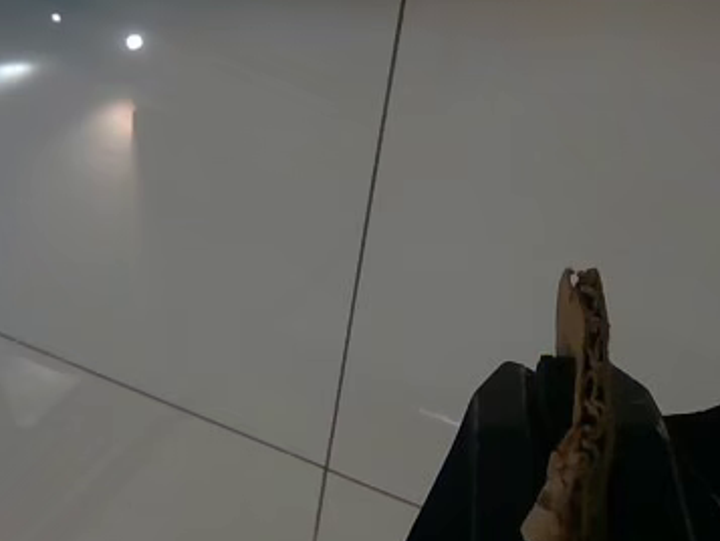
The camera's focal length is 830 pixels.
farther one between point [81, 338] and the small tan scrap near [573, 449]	Point [81, 338]
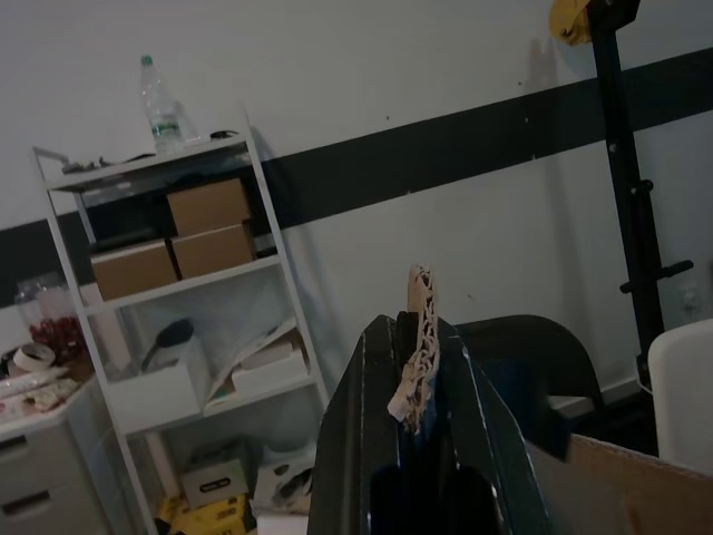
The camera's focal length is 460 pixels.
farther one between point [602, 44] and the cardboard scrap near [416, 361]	Point [602, 44]
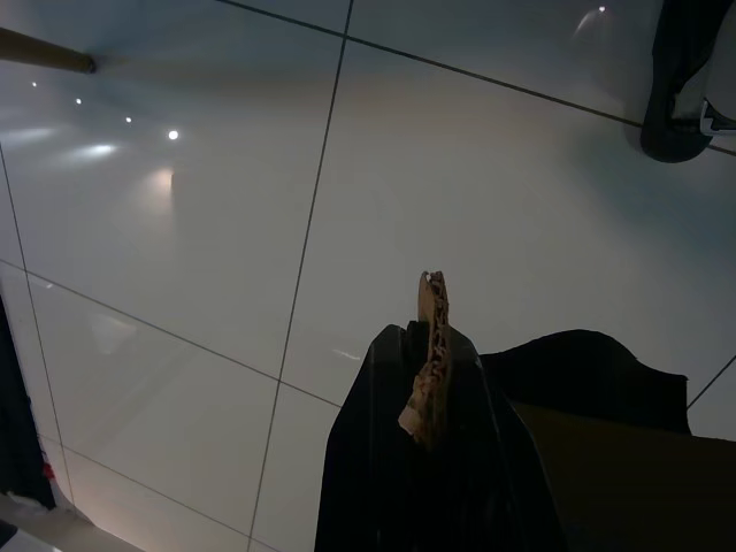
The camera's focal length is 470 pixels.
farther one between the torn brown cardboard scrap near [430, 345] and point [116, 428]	Point [116, 428]
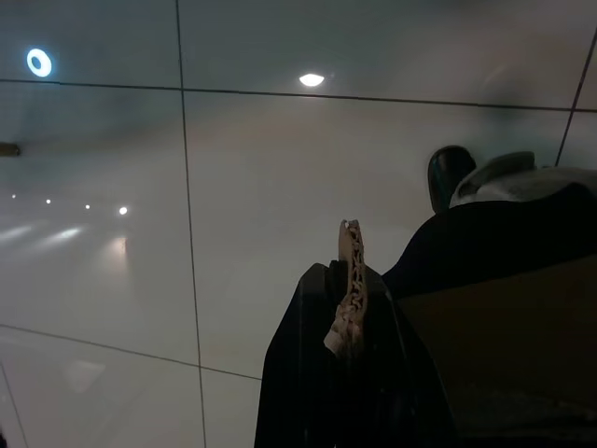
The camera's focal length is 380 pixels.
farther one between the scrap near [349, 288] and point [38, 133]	Point [38, 133]
